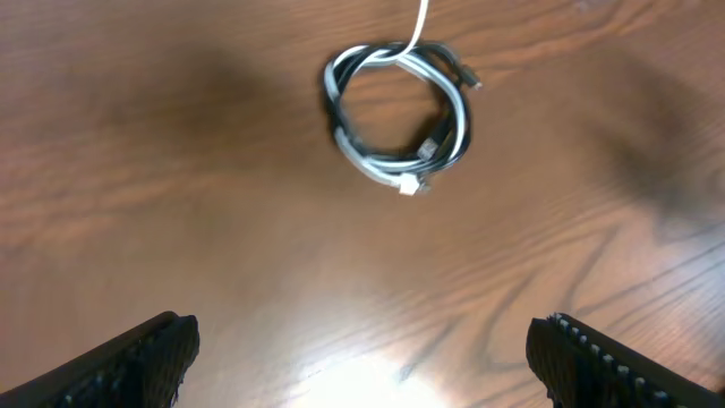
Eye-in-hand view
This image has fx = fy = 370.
Q: How far away from the viewer does point <642, 290> sit?
A: 0.361 metres
Q: Which one's nearer, point <246, 273> or point <515, 160>?
A: point <246, 273>
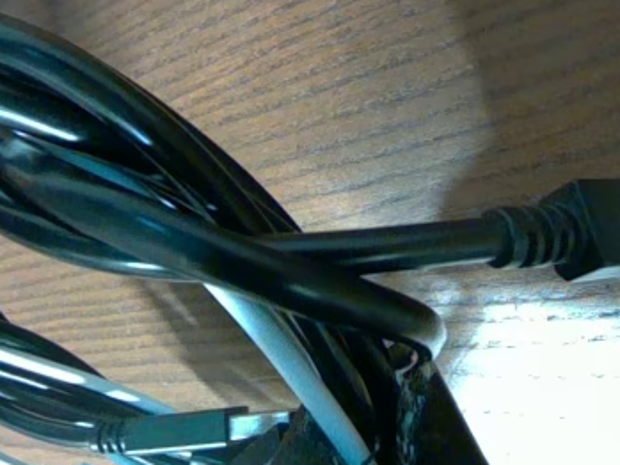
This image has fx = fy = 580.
Q: How far away from the viewer does point <281, 291> sit?
A: 0.070 metres
Q: Which one's nearer, point <612, 350> or point <226, 323>?
A: point <612, 350>
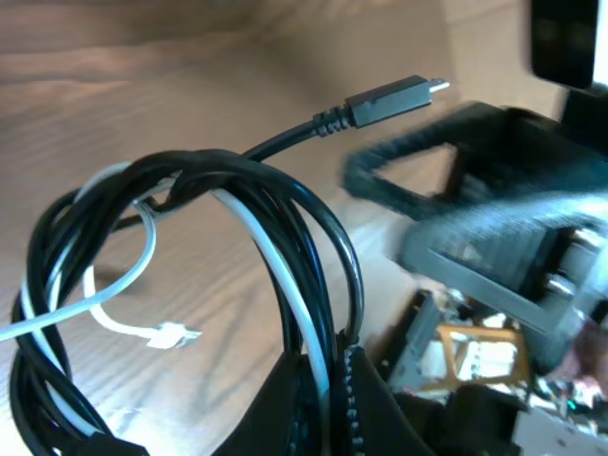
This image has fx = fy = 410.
Q: How far away from the viewer does point <351, 47> sit?
A: 0.488 metres
Q: Which one's nearer, point <466, 69> or point <66, 101>?
A: point <66, 101>
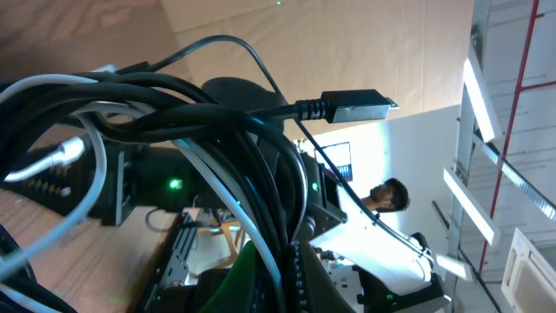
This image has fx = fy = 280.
Q: How far away from the viewer does point <507, 115> sit?
A: 3.243 metres
Q: Which one's nearer, point <233, 155> or point <384, 41>?
A: point <233, 155>
